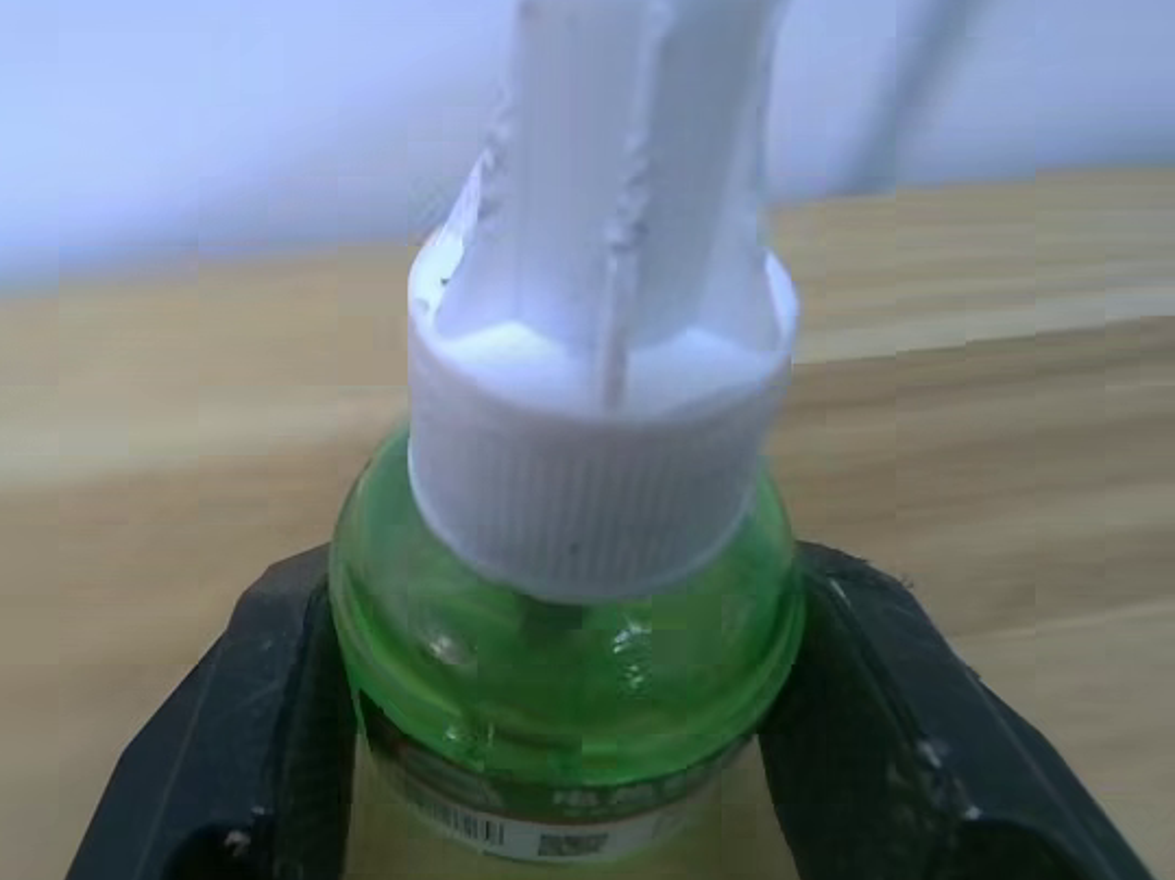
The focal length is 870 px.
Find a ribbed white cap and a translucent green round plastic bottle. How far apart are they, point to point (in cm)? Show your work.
Ribbed white cap: pixel (533, 314), depth ≈ 5.4 cm
Translucent green round plastic bottle: pixel (552, 730), depth ≈ 6.6 cm
Offset in the image plane ≈ 3.0 cm
Depth offset = 6.6 - 5.4 = 1.2 cm
Total distance = sqrt(offset in the image plane^2 + depth offset^2) = sqrt(3.0^2 + 1.2^2) = 3.2 cm
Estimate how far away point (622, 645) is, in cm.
6.5
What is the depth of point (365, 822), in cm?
7.7
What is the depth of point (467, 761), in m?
0.07
